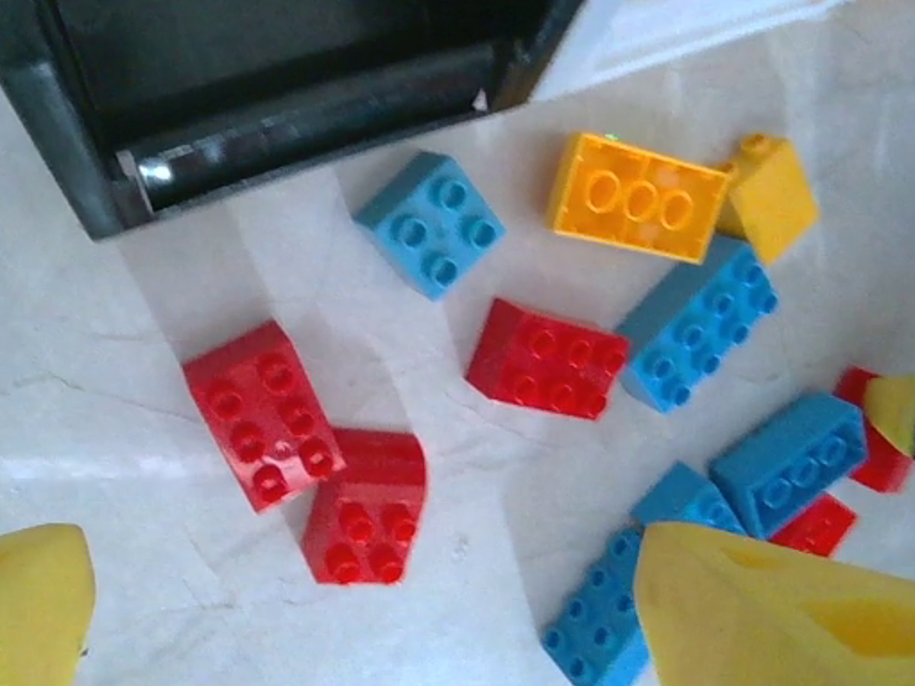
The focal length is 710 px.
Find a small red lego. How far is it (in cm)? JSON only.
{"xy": [362, 525], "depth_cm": 22.4}
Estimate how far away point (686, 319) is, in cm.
25.2
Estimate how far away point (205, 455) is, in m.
0.222
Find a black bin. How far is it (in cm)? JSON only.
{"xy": [199, 31], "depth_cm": 18.4}
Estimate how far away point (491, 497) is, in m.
0.269
